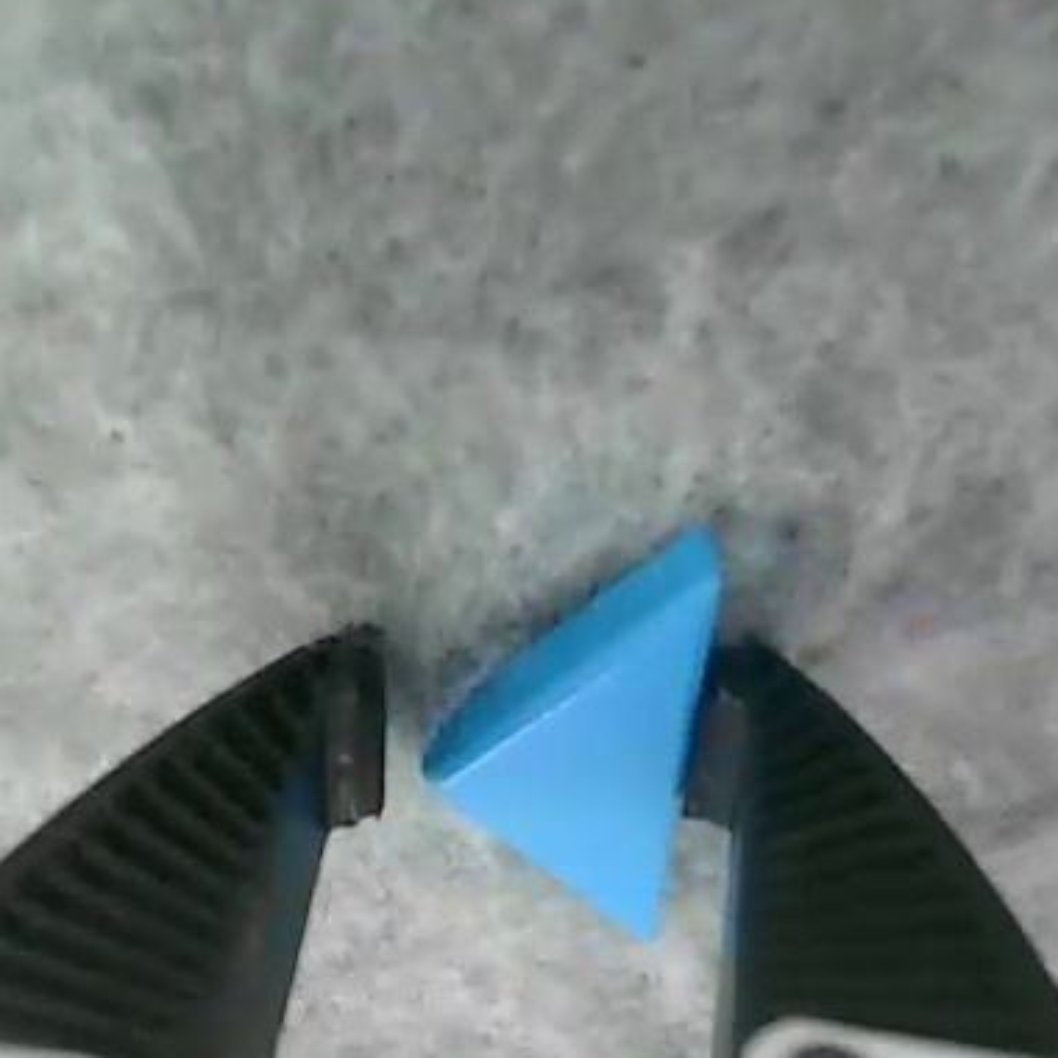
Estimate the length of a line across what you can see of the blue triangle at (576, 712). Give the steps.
Physical size ~ 2.0 cm
Opposite edges: (470, 692), (692, 734)
Size in the image = sqrt((692 - 470)**2 + (734 - 692)**2) = 226 px
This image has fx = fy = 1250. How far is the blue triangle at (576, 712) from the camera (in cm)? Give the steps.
Distance = focal length * physical size / size in the image = 1250 * 2.0 / 226 = 11.1 cm
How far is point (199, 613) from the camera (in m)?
0.110
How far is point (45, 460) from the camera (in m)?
0.102
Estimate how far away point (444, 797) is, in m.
0.122
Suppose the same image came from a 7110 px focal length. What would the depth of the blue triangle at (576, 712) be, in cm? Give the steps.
Distance = focal length * physical size / size in the image = 7110 * 2.0 / 226 = 62.9 cm
